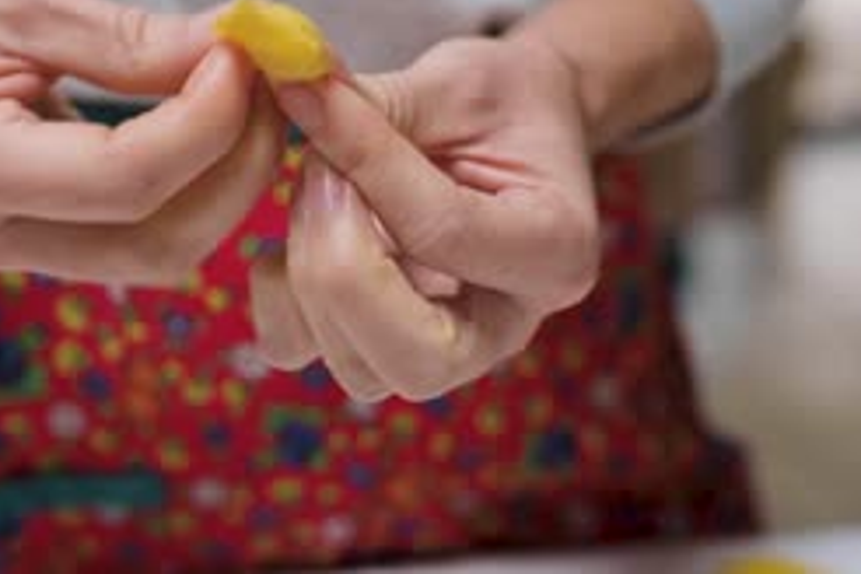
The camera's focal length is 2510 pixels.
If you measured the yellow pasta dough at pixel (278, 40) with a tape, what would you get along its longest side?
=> Physically, the yellow pasta dough at pixel (278, 40) is about 3.4 cm in length.
